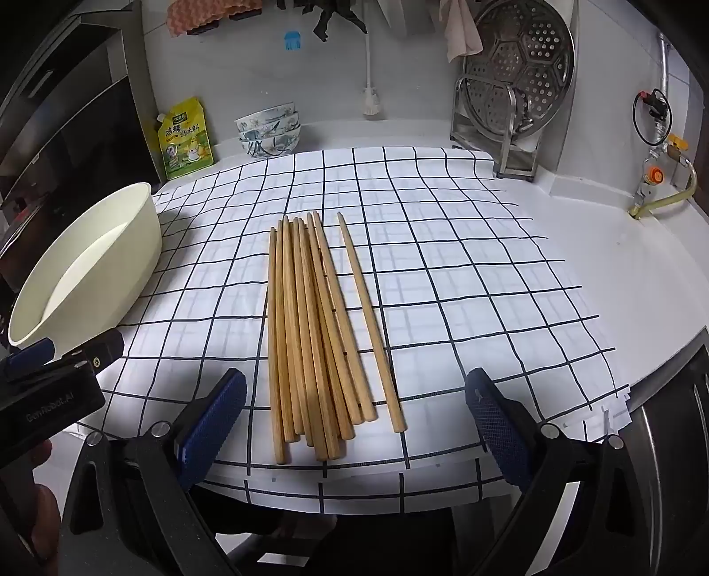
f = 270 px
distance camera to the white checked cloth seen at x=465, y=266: 0.237m
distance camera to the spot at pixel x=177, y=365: 0.179m
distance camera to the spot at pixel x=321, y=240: 0.263m
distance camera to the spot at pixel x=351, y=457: 0.139m
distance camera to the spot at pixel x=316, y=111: 0.465m
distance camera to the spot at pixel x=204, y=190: 0.376m
